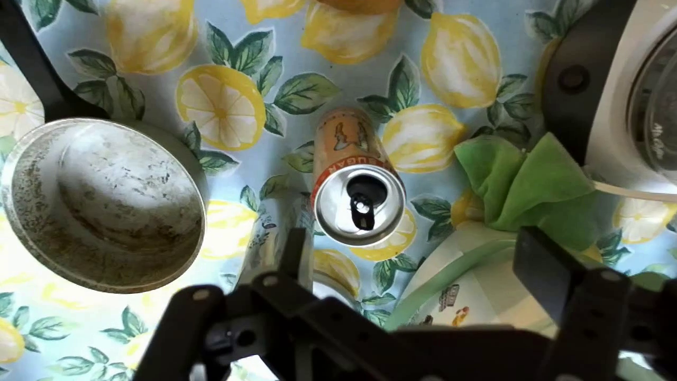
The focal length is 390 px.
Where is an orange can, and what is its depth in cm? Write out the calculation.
Pixel: (358, 196)
Endpoints: (314, 175), (401, 180)
Size in the image = √((401 - 314)² + (180 - 175)²) = 87 px
Physical size ≈ 5.2 cm
Depth = focal length · physical size / size in the image = 390 · 5.2 / 87 = 23.3 cm
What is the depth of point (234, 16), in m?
0.32
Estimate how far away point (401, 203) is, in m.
0.23
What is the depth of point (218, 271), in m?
0.43
